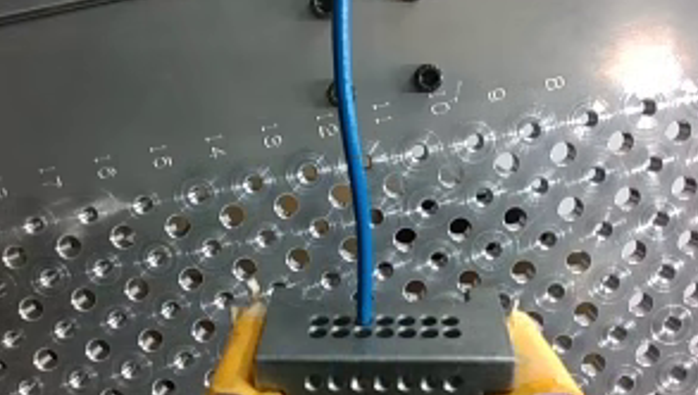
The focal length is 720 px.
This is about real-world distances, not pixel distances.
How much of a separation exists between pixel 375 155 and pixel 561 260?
0.078 metres

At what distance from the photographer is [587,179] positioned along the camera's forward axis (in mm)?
253

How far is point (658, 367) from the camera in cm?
26.3

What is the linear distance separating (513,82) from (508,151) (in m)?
0.024

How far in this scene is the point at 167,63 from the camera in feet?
0.827

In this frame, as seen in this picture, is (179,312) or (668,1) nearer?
(668,1)

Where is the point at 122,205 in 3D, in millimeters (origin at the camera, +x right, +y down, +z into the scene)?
(-81, 3, 260)

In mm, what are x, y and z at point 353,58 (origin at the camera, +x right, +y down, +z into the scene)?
(2, -48, 249)

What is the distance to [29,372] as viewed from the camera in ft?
0.891

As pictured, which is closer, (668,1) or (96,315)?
(668,1)

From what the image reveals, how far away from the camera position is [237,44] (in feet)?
0.821

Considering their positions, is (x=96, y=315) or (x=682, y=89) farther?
(x=96, y=315)

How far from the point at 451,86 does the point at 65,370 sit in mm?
177

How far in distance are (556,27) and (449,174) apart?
2.42 inches

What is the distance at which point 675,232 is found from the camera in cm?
25.4

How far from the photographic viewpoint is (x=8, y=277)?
0.873 feet

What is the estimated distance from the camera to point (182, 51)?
0.251 metres
